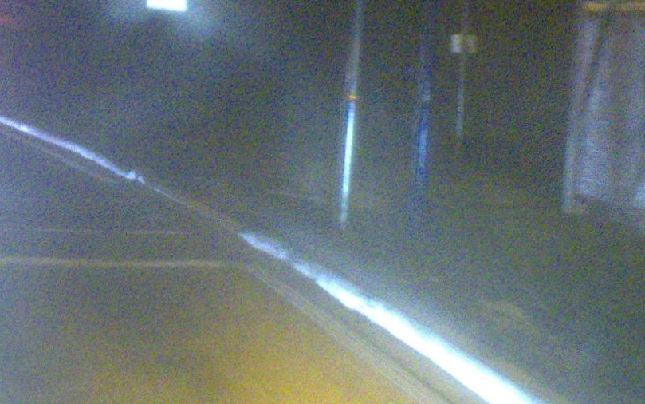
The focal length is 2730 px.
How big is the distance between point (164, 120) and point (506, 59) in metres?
10.7

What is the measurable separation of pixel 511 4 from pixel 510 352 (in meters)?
18.9

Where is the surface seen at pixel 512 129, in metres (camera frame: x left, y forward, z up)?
(-2.21, 31.99, 0.83)

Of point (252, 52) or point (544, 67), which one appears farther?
point (252, 52)

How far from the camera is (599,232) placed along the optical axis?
1674 centimetres

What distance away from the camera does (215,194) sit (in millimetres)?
40979

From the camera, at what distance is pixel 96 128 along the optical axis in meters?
40.8

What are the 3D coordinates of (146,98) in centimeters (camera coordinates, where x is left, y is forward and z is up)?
(263, 4081, 153)

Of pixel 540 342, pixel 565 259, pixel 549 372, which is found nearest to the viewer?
pixel 549 372

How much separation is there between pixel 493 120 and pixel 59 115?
10.5m

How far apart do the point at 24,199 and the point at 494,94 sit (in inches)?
443

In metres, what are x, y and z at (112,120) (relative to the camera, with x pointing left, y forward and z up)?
(3.14, 40.83, 1.21)

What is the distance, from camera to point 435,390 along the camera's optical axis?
12.4 meters

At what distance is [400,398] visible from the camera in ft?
39.2

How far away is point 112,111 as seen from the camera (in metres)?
40.8

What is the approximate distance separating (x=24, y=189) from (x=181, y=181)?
92.6 inches

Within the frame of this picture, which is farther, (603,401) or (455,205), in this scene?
(455,205)

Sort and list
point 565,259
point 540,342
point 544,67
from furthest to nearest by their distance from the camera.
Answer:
point 544,67 > point 565,259 > point 540,342

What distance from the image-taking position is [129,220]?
40883mm

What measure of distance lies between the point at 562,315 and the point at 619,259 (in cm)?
148

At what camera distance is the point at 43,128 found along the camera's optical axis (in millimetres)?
40754

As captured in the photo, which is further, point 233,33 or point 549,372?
point 233,33

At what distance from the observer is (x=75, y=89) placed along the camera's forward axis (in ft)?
133
